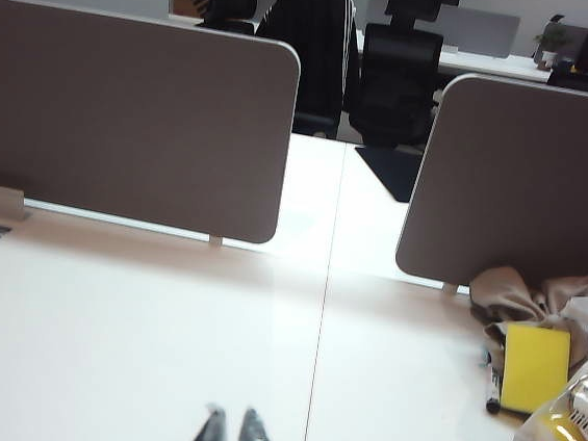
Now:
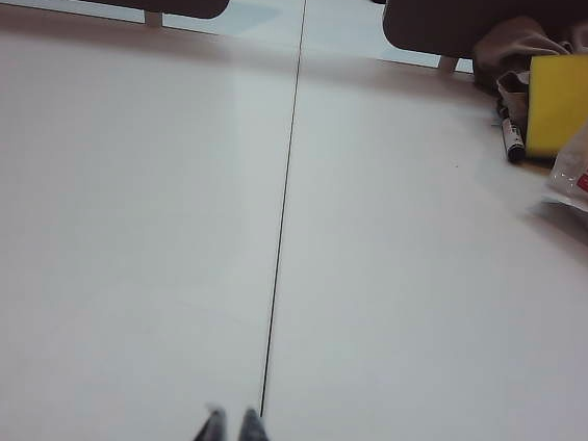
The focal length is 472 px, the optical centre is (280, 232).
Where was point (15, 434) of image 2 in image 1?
out of view
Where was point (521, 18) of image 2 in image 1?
[507, 269]
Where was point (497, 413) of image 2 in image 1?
out of view
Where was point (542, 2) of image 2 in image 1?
[525, 257]
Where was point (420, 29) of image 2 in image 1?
[426, 264]
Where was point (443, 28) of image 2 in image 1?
[444, 266]
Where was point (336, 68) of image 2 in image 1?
[356, 291]
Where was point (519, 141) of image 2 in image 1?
[496, 395]
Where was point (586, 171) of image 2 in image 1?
out of view
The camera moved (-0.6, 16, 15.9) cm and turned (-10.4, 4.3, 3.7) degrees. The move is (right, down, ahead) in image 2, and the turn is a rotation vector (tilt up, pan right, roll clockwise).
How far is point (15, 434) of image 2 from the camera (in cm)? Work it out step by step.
In image 1: out of view, so can't triangulate
Depth by eye ~ 19.7 cm
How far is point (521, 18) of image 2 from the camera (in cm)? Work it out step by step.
In image 1: (507, 269)
Lens distortion: small
With the camera's turn undone = (507, 269) rotated by (10.4, -4.3, -3.7) degrees = (465, 170)
Shift in y = 170 - 18 = 152 px
Pixels from centre = 170 - 232 = -62 px
Depth = (focal length * move down - pixels from centre * move ahead) / shift = (472 * 16 - (-62) * 15.9) / 152 = (7552 - (-985.8)) / 152 = 8537.8 / 152 = 56.2 cm
